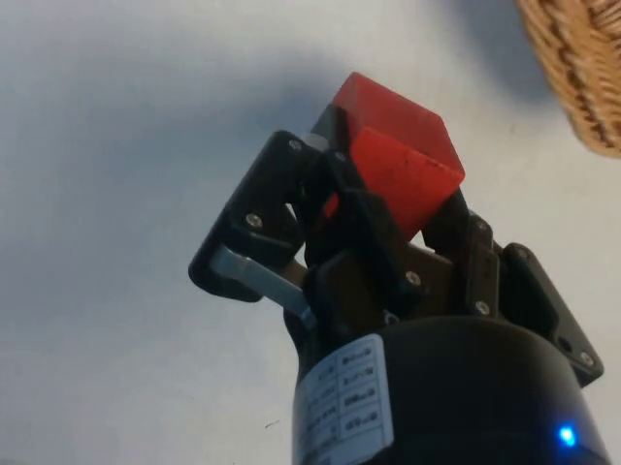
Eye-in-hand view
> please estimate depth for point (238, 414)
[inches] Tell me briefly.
The camera is 19.5 in from point (238, 414).
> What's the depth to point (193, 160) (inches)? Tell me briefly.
Around 13.1 in.
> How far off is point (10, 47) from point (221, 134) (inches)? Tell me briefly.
Best guess: 4.3 in.
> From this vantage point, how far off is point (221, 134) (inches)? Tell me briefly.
About 12.8 in from the camera.
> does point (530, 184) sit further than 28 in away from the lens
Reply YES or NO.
NO
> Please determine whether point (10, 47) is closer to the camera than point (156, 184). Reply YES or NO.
YES
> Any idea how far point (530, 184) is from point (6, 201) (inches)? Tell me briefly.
Roughly 12.2 in in a straight line.
